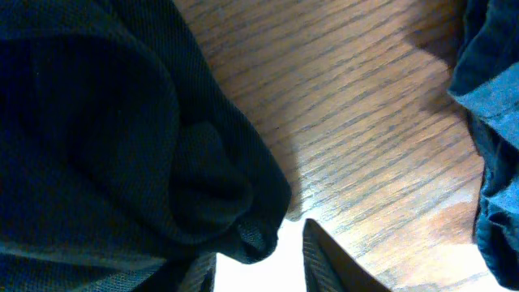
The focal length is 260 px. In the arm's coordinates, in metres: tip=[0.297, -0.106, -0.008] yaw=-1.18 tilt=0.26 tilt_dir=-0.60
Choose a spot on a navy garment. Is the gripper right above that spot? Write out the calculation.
Navy garment: at (483, 89)
Spot straight below the gripper: (256, 241)
Error right in the picture ≈ 0.056 m
Error up in the picture ≈ 0.055 m
Picture right, in the arm's axes = (cos(yaw), sin(yaw)) = (cos(-1.18), sin(-1.18)) = (0.381, -0.925)
Picture up, in the arm's axes = (-sin(yaw), cos(yaw)) = (0.925, 0.381)
Move = error right · picture right + error up · picture up = 0.056 · (0.381, -0.925) + 0.055 · (0.925, 0.381) = (0.072, -0.031) m
New position = tip + move = (0.297, -0.106) + (0.072, -0.031) = (0.369, -0.137) m
Distance to move = √(0.072² + (-0.031)²) = 0.078 m
Lined up (within 0.02 m)? 0.078 ≥ 0.02, so no
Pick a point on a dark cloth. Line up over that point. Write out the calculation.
Dark cloth: at (144, 187)
Spot straight below the gripper: (256, 241)
Error right in the picture ≈ -0.032 m
Error up in the picture ≈ 0.029 m
Picture right, in the arm's axes = (cos(yaw), sin(yaw)) = (cos(-1.18), sin(-1.18)) = (0.381, -0.925)
Picture up, in the arm's axes = (-sin(yaw), cos(yaw)) = (0.925, 0.381)
Move = error right · picture right + error up · picture up = -0.032 · (0.381, -0.925) + 0.029 · (0.925, 0.381) = (0.015, 0.041) m
New position = tip + move = (0.297, -0.106) + (0.015, 0.041) = (0.312, -0.065) m
Distance to move = √(0.015² + 0.041²) = 0.044 m
Lined up already (within 0.02 m)? 0.044 ≥ 0.02, so no
